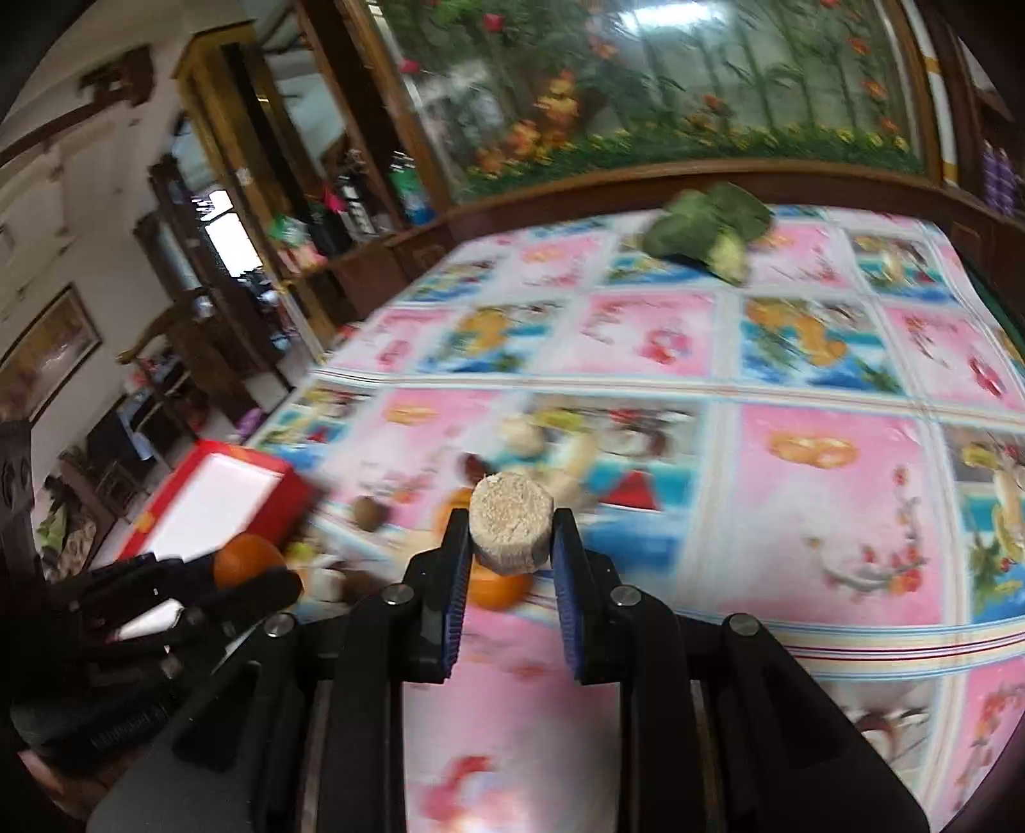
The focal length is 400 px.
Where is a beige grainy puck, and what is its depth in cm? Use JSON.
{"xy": [510, 510], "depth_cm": 10.9}
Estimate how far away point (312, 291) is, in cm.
193.6
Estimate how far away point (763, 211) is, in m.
0.280
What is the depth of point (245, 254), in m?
3.416
